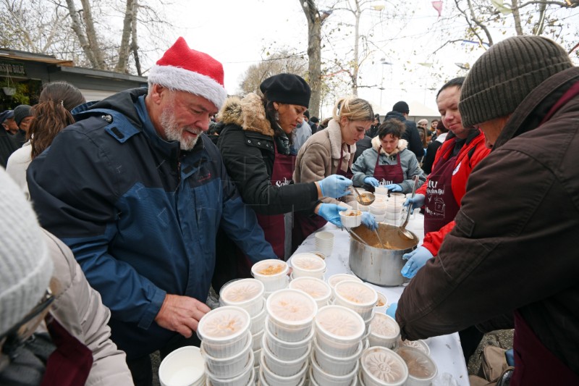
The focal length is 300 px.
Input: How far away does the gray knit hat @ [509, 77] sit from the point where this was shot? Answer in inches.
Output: 29.8
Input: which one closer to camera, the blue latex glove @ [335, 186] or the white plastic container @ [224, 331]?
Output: white plastic container
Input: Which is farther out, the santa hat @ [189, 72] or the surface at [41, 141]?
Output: surface at [41, 141]
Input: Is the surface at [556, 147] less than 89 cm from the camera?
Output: Yes
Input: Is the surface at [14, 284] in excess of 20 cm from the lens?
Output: Yes
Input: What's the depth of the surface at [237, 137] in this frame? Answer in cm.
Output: 124.7
